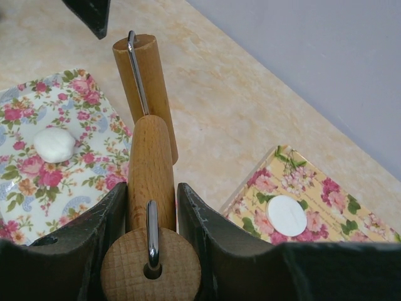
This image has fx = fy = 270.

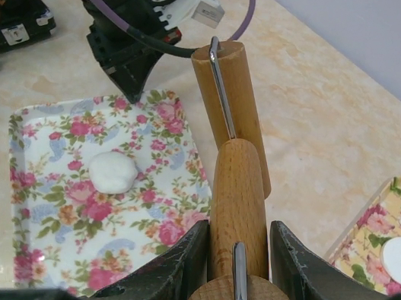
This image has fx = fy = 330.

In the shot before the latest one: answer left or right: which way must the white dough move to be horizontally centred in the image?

right

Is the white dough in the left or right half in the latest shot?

left

